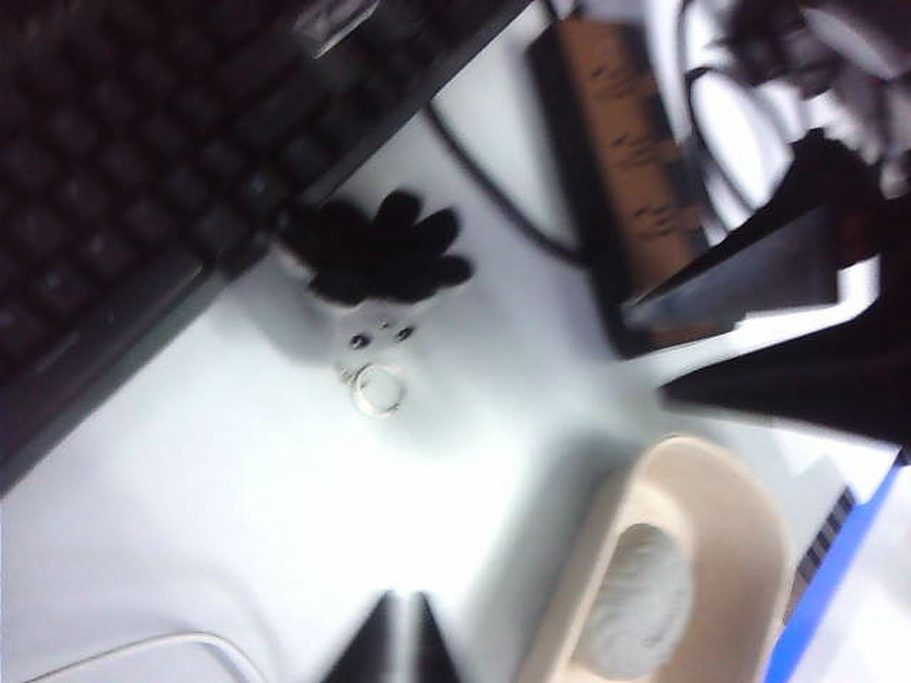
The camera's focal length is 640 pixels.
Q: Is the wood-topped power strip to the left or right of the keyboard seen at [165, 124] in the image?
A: right
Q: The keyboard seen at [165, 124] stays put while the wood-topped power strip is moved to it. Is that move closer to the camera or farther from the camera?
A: closer
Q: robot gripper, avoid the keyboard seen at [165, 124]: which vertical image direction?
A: down
